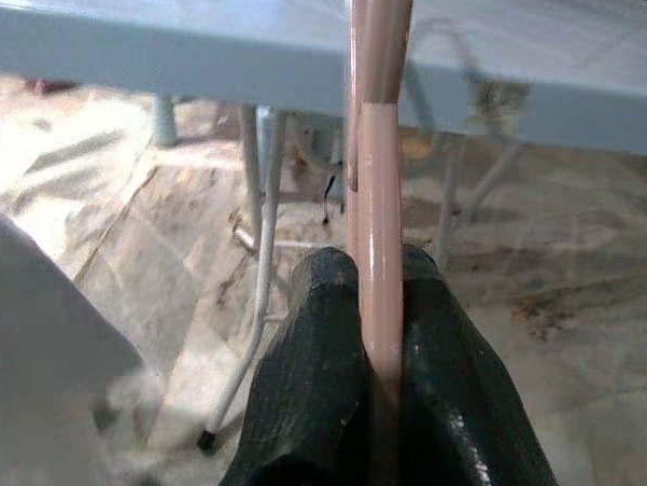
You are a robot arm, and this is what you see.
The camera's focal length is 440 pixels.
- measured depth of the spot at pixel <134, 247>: 3.8 ft
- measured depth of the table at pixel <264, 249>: 2.7 ft
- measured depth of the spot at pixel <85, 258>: 3.7 ft
